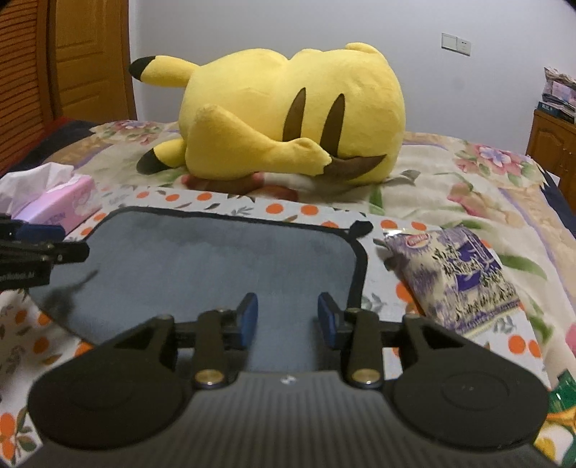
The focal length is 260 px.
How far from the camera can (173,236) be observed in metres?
0.256

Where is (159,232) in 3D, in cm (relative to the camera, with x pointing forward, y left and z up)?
(26.1, 13.8, 0.4)

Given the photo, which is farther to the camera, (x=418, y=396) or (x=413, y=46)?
(x=413, y=46)

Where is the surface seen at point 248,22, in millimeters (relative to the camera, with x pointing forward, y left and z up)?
(1095, 222, 1165)

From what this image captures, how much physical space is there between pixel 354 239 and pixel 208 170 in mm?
235

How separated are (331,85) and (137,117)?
1.794m

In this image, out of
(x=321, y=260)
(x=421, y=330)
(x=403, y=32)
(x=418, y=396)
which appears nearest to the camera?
(x=418, y=396)

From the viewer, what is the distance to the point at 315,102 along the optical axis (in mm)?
340

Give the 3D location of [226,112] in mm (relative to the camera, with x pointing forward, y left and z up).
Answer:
(298, 77, 151)

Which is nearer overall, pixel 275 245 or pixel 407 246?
pixel 407 246

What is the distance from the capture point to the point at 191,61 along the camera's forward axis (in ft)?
4.190

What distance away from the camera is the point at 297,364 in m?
0.137

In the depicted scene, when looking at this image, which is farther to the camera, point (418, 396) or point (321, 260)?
point (321, 260)

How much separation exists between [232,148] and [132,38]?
1771 millimetres

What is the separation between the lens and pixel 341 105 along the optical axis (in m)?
0.327

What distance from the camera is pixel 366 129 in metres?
0.333

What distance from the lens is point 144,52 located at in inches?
49.76

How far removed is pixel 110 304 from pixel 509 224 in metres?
0.546

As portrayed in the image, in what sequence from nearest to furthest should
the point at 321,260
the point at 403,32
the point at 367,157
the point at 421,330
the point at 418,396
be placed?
1. the point at 418,396
2. the point at 421,330
3. the point at 321,260
4. the point at 367,157
5. the point at 403,32

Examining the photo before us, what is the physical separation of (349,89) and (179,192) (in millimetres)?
278

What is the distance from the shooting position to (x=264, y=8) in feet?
3.379

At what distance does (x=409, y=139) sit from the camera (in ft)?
1.984

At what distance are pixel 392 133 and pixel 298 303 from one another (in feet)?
0.946
